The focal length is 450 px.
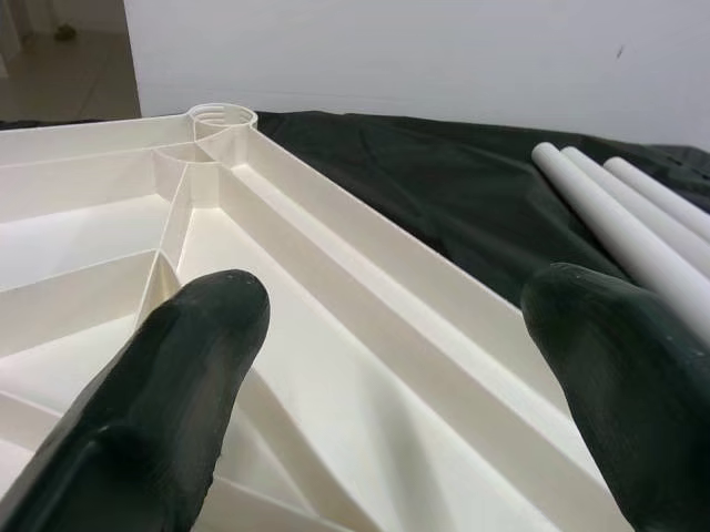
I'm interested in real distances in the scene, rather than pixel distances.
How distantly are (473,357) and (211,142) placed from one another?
0.733 ft

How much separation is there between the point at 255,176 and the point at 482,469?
0.774 feet

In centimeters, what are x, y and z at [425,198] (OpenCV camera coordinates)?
(5.2, -5.2, 36.2)

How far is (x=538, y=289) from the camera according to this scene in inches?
3.72

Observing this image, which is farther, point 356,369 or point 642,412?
point 356,369

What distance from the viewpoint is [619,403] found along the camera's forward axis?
7.0 centimetres

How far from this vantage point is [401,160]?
414 mm

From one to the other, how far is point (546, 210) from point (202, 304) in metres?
0.35

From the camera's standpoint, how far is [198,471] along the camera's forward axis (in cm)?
6.9

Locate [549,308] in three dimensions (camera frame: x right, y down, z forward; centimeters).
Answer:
(3.8, 0.9, 9.1)

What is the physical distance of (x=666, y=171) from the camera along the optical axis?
1.838ft

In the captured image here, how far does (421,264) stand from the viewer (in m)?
0.23

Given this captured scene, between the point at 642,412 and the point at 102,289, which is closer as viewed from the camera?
the point at 642,412

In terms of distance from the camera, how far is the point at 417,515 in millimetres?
146

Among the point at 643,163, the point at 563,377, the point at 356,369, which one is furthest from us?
the point at 643,163

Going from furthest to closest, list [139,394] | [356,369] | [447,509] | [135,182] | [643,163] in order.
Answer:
[643,163] → [135,182] → [356,369] → [447,509] → [139,394]

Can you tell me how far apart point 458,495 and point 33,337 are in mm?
169

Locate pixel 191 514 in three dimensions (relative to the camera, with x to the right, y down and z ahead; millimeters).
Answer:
(-26, 39, 70)

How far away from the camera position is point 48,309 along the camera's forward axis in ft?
0.56

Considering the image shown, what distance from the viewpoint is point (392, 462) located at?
0.16 metres

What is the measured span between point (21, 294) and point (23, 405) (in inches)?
1.95

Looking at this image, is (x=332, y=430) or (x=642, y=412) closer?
(x=642, y=412)

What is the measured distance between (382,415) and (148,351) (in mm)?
130
